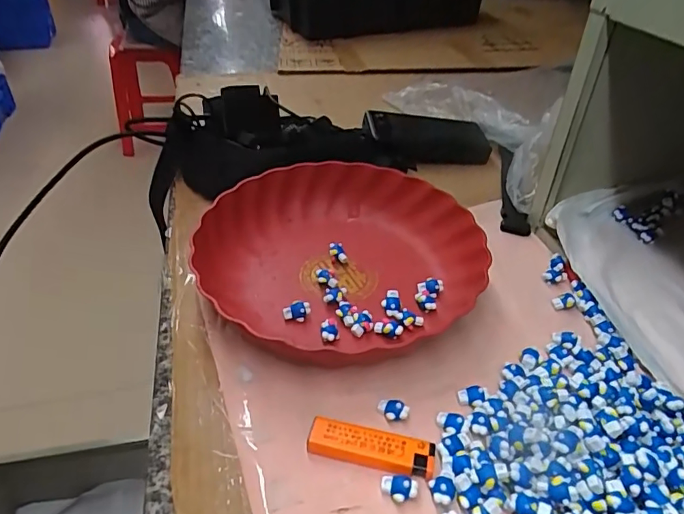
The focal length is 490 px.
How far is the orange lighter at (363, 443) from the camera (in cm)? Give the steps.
Edges: (308, 434), (434, 463)
Real size ≈ 8.4 cm
Size in the image = √((434 - 308)² + (463 - 434)²) = 129 px
Distance from the camera = focal length × real size / size in the image = 490 × 8.4 / 129 = 31.9 cm
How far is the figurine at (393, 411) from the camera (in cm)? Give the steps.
Edges: (378, 409), (409, 409)
Real size ≈ 2.2 cm
Size in the image = 409 - 378 = 31 px
Distance from the camera = focal length × real size / size in the image = 490 × 2.2 / 31 = 34.8 cm
